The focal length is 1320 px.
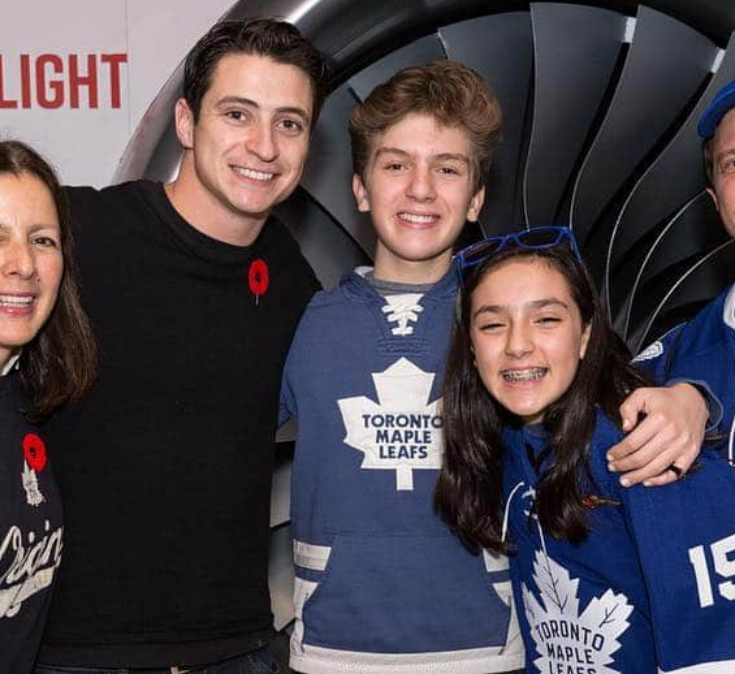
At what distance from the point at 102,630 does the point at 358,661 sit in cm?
35

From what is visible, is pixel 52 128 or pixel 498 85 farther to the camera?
pixel 52 128

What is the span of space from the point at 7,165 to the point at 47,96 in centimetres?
164

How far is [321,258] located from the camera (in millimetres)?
2538

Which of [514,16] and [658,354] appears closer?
[658,354]

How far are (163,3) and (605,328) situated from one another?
5.87 ft

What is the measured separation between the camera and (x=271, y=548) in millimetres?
2307

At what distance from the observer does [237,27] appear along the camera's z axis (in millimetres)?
1893

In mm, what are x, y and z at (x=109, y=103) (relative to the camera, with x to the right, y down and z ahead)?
(-607, -549, 3209)

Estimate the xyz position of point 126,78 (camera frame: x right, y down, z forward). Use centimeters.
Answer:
(-57, -61, 321)

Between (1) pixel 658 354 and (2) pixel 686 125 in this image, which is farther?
(2) pixel 686 125

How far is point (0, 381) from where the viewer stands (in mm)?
1662

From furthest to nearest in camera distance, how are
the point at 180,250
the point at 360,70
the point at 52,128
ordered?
1. the point at 52,128
2. the point at 360,70
3. the point at 180,250

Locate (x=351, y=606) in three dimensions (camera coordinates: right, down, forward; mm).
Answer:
(-22, 373, 1805)

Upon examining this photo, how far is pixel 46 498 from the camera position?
1.66 meters

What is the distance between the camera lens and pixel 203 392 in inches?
72.5

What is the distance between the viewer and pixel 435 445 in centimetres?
186

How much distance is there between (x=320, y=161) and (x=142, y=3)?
0.98 metres

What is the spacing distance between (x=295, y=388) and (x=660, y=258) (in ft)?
3.40

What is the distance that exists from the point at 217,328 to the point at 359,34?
575 millimetres

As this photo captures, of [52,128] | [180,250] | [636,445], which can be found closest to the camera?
[636,445]

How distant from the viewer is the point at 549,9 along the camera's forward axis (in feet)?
7.78

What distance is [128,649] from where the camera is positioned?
177 cm
